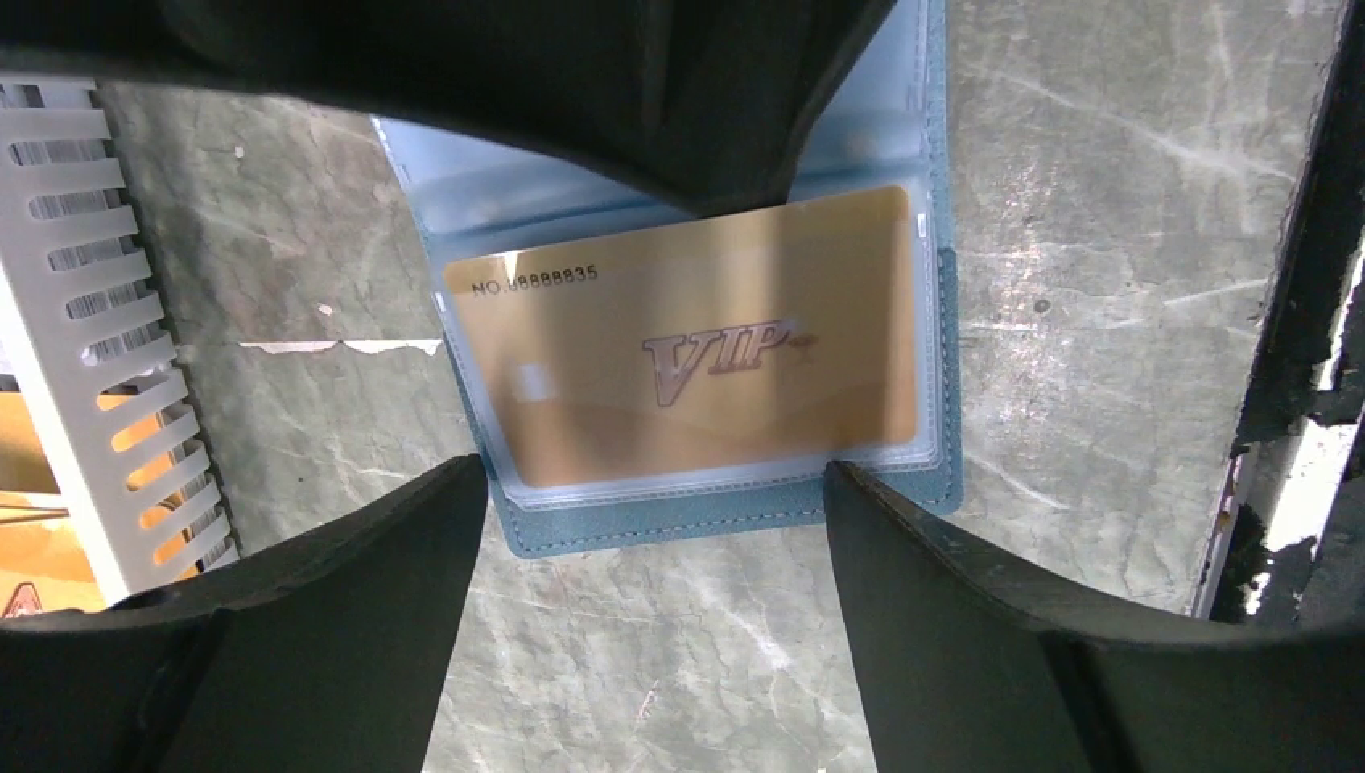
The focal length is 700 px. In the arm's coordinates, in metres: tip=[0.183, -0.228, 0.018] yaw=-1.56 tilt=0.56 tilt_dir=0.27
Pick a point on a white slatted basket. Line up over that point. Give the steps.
White slatted basket: at (87, 342)
Where the gripper would land: (652, 472)
Gap right in the picture ≈ -0.111 m
Gap up in the picture ≈ 0.029 m
Picture right, in the arm's axes = (cos(yaw), sin(yaw)) = (cos(-1.56), sin(-1.56)) = (0.011, -1.000)
Picture up, in the arm's axes = (-sin(yaw), cos(yaw)) = (1.000, 0.011)
Move = gap right × picture right + gap up × picture up = -0.111 × (0.011, -1.000) + 0.029 × (1.000, 0.011) = (0.028, 0.111) m
Goal = tip + move = (0.183, -0.228) + (0.028, 0.111) = (0.211, -0.117) m
Length of the move = √(0.028² + 0.111²) = 0.114 m
Lined up before moving (within 0.02 m)? 0.114 ≥ 0.02, so no
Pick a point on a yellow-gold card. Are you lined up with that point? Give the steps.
Yellow-gold card: at (689, 347)
Where the gripper would land: (652, 472)
Gap right in the picture ≈ 0.008 m
Gap up in the picture ≈ 0.030 m
Picture right, in the arm's axes = (cos(yaw), sin(yaw)) = (cos(-1.56), sin(-1.56)) = (0.011, -1.000)
Picture up, in the arm's axes = (-sin(yaw), cos(yaw)) = (1.000, 0.011)
Move = gap right × picture right + gap up × picture up = 0.008 × (0.011, -1.000) + 0.030 × (1.000, 0.011) = (0.030, -0.008) m
Goal = tip + move = (0.183, -0.228) + (0.030, -0.008) = (0.213, -0.236) m
Length of the move = √(0.030² + (-0.008)²) = 0.031 m
Lined up (within 0.02 m)? 0.031 ≥ 0.02, so no
